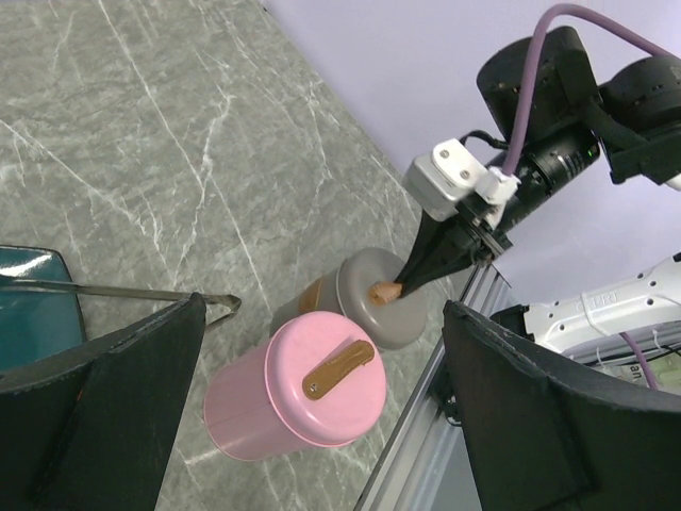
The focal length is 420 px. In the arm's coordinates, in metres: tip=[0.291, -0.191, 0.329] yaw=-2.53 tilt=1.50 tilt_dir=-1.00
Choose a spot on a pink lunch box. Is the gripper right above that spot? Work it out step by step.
Pink lunch box: pixel (298, 394)
Going straight down, the gripper lands at: (128, 443)
Error right in the image ~ 0.078 m
Error up in the image ~ 0.021 m
Image right, in the arm's axes = (cos(yaw), sin(yaw)) = (cos(-2.53), sin(-2.53)) = (-0.819, -0.574)
Image up, in the arm's axes = (-sin(yaw), cos(yaw)) = (0.574, -0.819)
Move = error right * image right + error up * image up = 0.078 * (-0.819, -0.574) + 0.021 * (0.574, -0.819) = (-0.052, -0.062) m
Goal = tip + move = (0.291, -0.191) + (-0.052, -0.062) = (0.239, -0.253) m
Length of the move = sqrt((-0.052)**2 + (-0.062)**2) = 0.081 m
Lined up (within 0.02 m)? 0.081 >= 0.02, so no
